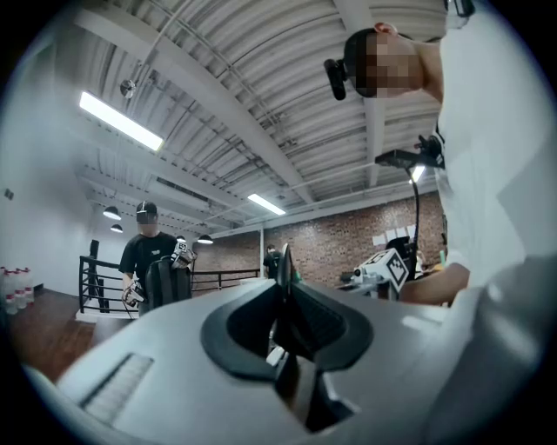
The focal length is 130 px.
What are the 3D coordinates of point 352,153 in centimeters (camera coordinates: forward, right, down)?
(223.6, 141.1, -124.9)

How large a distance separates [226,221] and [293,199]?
2.953 m

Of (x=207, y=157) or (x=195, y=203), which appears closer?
(x=207, y=157)

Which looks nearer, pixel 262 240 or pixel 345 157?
pixel 345 157

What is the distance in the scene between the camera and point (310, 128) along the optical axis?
5.850 feet

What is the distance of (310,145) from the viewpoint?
2115 millimetres

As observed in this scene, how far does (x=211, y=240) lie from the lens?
4342 mm

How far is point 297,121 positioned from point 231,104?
0.949 meters

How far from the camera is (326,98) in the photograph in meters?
1.320

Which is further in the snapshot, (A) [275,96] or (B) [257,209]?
(B) [257,209]

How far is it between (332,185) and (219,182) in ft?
9.462

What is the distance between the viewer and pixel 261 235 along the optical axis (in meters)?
4.659

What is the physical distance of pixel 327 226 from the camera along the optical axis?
366.9cm

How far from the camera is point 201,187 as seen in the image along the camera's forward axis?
2.733 metres

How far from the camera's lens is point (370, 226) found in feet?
10.033

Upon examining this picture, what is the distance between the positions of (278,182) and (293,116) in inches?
65.88

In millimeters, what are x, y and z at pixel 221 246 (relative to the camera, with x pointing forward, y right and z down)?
(5622, -2675, 1354)
